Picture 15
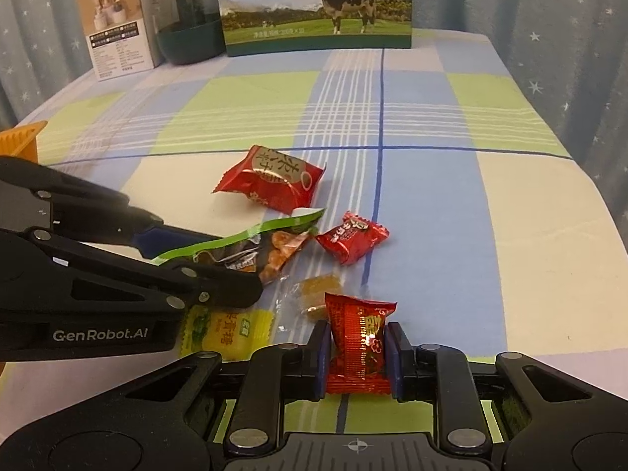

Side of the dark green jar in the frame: left.
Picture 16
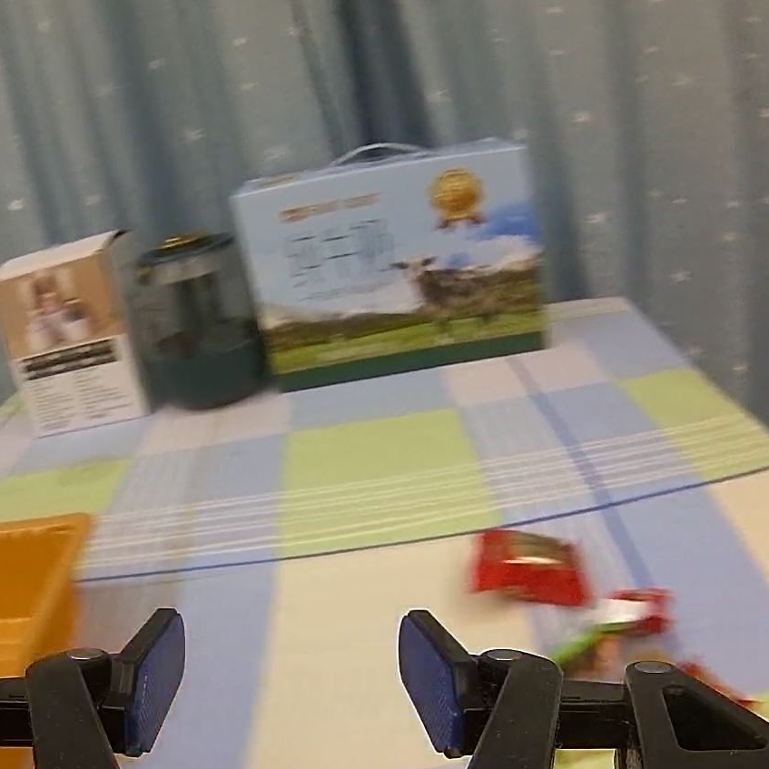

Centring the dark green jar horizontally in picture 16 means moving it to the right.
